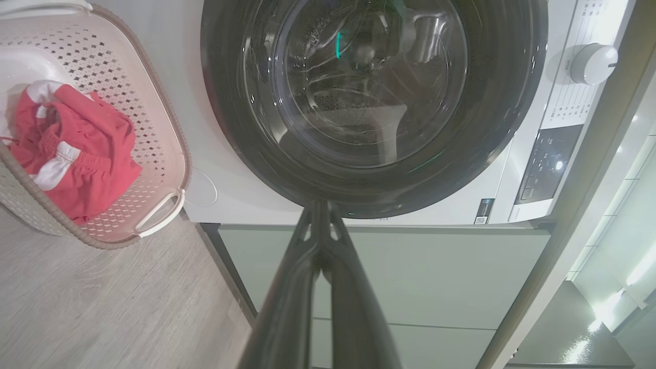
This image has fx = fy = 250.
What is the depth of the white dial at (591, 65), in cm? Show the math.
Real span ≈ 5.7 cm
Opposite edges: (588, 85), (596, 43)
Apparent span = sqrt((596 - 588)^2 + (85 - 43)^2) = 43 px
Depth = focal length * real span / apparent span = 250 * 5.7 / 43 = 33.1 cm
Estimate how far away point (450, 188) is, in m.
0.439
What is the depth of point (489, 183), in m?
0.473
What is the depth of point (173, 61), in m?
0.421
